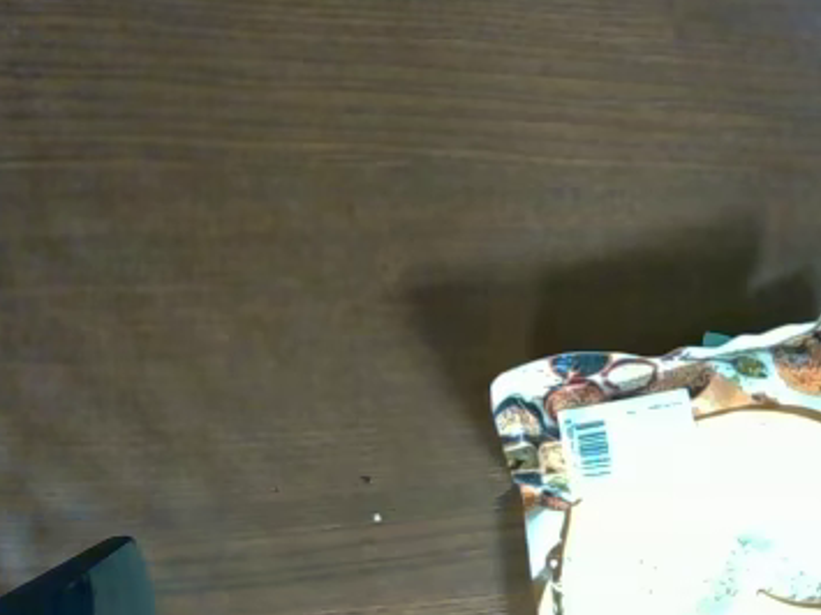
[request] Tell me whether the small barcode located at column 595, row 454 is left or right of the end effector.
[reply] right
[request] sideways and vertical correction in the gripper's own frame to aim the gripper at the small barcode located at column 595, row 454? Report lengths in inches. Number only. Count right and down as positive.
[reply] (1.1, 3.9)
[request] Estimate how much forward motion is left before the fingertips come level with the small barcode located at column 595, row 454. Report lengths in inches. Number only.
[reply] 6.2
